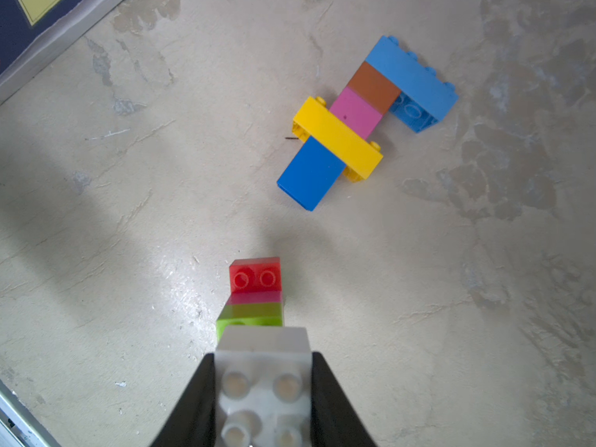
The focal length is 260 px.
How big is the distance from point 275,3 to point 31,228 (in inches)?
10.69

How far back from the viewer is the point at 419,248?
0.23 meters

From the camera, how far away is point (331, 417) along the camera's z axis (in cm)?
6.8

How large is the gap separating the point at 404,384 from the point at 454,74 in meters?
0.23

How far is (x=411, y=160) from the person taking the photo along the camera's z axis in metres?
0.22

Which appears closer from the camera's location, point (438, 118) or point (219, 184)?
point (438, 118)

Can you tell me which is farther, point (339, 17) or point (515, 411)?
point (515, 411)

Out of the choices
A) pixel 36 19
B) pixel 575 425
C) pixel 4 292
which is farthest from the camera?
pixel 575 425

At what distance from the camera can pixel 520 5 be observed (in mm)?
224

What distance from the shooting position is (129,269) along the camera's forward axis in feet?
0.69

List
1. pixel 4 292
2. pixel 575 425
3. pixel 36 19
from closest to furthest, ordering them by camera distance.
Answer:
pixel 36 19, pixel 4 292, pixel 575 425

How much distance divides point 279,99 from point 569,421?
13.20 inches

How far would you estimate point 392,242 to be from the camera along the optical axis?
0.23 metres

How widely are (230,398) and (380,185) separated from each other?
183mm

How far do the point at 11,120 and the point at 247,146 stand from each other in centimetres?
20.7

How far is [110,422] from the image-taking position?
0.22 meters

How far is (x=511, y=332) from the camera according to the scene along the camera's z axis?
236 millimetres

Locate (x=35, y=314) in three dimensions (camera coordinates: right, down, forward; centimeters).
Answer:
(-23.3, 7.6, 20.6)

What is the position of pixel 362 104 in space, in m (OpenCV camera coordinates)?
(0.042, -0.075, 0.186)

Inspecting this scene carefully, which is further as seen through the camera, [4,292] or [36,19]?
[4,292]

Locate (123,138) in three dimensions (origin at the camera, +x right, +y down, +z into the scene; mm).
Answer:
(-147, -67, 205)

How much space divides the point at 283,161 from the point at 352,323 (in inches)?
5.37

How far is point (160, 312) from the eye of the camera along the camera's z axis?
0.703 ft
